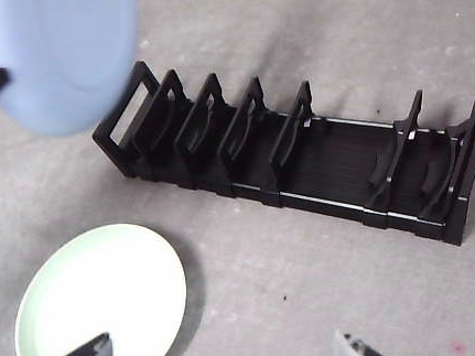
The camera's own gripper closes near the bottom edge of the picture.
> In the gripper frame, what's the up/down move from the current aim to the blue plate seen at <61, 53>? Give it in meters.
0.074 metres up
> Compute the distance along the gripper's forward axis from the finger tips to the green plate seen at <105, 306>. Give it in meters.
0.372 metres
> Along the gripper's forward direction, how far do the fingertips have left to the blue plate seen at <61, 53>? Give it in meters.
0.280 metres
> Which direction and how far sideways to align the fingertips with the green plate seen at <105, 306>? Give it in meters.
0.140 metres left
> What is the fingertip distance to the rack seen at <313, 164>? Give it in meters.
0.429 metres
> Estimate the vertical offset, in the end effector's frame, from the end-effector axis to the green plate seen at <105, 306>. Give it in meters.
0.184 metres down
